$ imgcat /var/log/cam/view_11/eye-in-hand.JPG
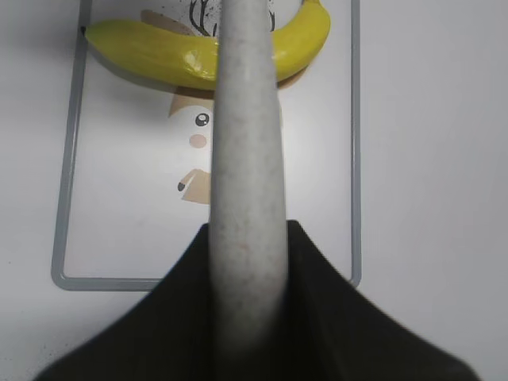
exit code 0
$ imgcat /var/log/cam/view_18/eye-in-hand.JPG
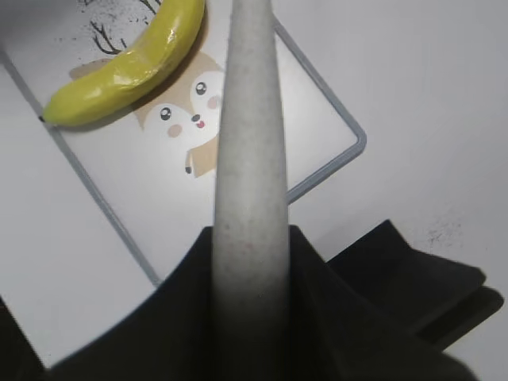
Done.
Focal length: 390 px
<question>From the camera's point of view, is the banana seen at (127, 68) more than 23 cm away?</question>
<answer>Yes</answer>
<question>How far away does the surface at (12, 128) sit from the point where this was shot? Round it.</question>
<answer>36 cm</answer>
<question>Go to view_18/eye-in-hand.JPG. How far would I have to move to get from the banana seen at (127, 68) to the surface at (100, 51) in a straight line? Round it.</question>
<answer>5 cm</answer>
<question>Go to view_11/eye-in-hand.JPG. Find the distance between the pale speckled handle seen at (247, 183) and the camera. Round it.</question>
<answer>9 cm</answer>
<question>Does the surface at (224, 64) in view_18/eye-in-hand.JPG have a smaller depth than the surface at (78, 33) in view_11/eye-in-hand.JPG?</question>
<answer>No</answer>
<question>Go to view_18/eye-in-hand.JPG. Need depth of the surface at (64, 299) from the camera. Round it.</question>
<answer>35 cm</answer>
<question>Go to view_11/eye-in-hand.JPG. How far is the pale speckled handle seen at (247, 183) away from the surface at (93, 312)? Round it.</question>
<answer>24 cm</answer>
